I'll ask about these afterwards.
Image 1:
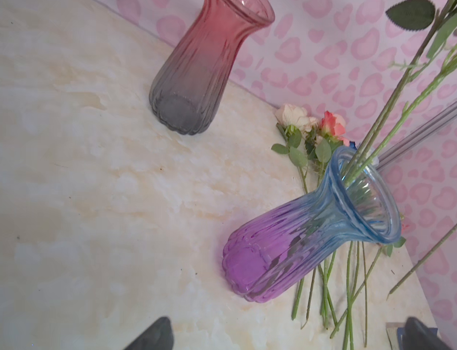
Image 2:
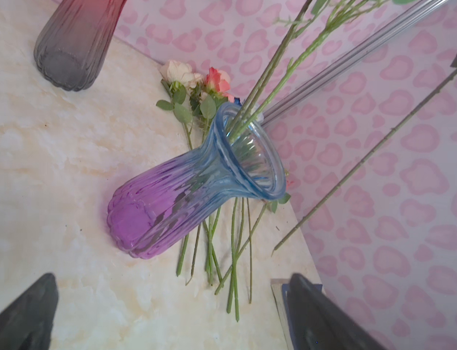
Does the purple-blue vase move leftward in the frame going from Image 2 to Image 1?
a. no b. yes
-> a
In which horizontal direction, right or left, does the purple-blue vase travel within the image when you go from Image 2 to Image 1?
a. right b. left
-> a
